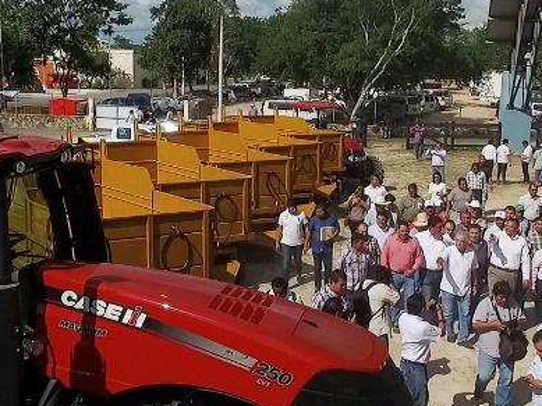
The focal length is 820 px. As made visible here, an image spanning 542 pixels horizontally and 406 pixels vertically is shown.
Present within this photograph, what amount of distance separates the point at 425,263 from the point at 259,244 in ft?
16.7

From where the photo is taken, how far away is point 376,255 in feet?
32.9

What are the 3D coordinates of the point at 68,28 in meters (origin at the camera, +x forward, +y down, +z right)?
(55.54, -11.74, -13.60)

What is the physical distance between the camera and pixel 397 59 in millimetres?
41013

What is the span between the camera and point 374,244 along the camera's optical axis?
10210 millimetres

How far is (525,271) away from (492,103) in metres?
71.7

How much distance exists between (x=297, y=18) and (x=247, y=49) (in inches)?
1237

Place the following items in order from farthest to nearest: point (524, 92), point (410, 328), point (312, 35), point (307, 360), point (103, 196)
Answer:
1. point (312, 35)
2. point (524, 92)
3. point (103, 196)
4. point (410, 328)
5. point (307, 360)

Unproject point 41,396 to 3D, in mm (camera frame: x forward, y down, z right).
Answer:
(4365, 1051, -1243)

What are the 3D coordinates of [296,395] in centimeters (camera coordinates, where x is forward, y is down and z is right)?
(418, 99, 13)

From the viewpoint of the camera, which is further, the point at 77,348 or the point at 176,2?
the point at 176,2

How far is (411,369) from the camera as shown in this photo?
7004 millimetres

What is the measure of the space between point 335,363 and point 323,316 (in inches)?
33.2

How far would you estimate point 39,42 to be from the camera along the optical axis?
54793mm

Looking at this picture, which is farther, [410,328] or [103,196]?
[103,196]

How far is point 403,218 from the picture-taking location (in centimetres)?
1229

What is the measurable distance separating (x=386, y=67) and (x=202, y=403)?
37695 mm

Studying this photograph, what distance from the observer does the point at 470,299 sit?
9949mm

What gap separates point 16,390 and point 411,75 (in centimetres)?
4046

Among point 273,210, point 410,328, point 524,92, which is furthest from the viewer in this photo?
point 524,92

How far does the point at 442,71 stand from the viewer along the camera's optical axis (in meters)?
44.5

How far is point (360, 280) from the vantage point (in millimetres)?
9352

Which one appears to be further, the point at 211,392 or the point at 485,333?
the point at 485,333
